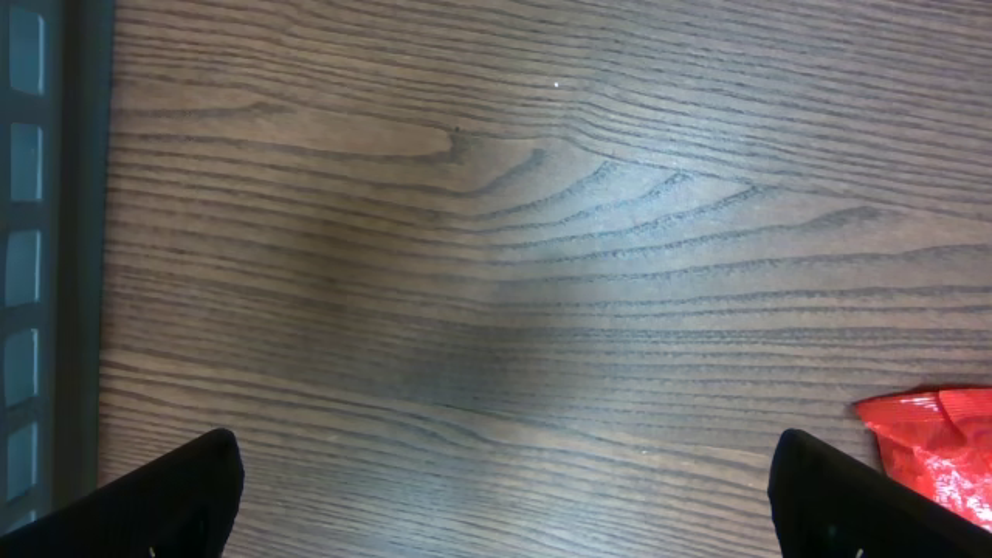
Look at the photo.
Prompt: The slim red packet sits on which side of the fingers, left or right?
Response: Right.

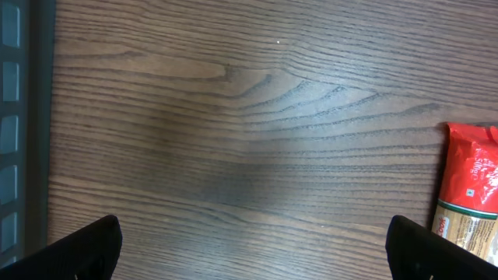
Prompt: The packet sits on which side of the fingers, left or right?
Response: Right.

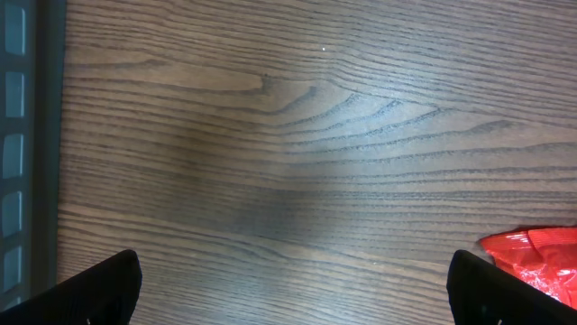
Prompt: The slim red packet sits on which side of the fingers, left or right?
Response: Right.

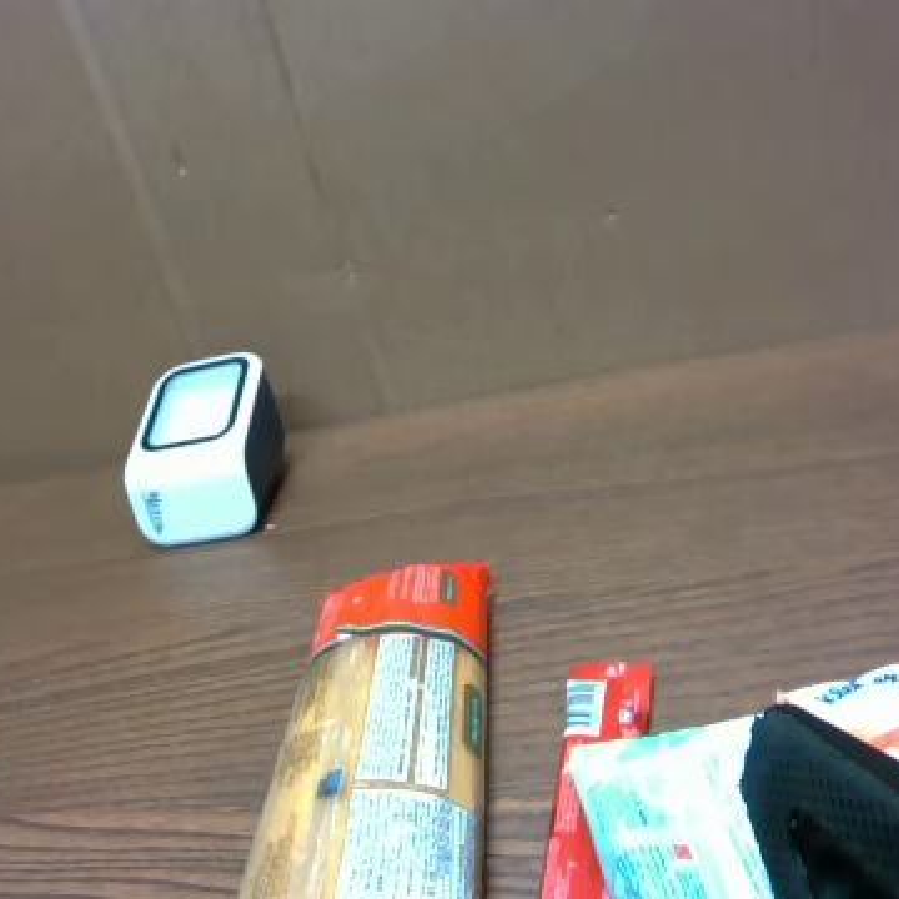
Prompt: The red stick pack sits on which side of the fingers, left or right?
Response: Right.

